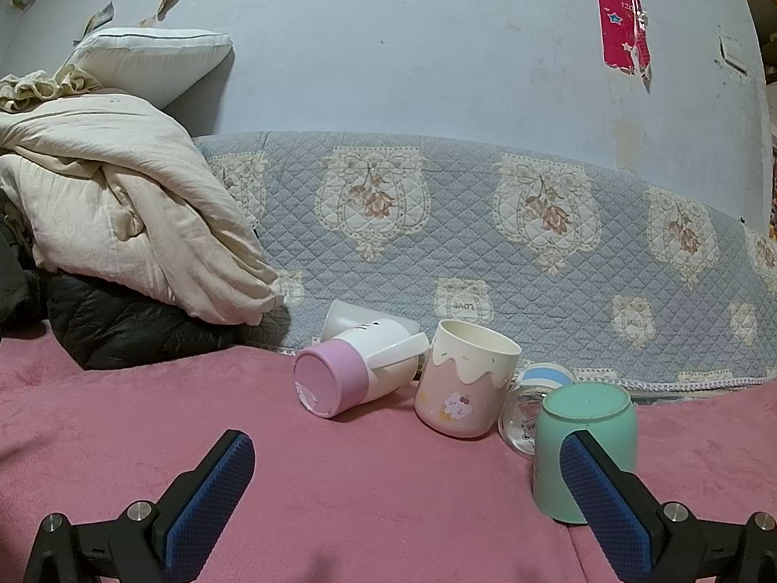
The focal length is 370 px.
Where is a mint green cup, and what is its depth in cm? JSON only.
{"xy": [603, 409], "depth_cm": 23.4}
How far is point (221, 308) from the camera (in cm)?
40.4
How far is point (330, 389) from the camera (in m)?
0.30
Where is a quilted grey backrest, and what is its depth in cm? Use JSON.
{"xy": [609, 275], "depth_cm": 54.3}
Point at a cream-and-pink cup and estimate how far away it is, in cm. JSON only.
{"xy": [469, 366], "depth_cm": 30.6}
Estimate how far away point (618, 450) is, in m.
0.22
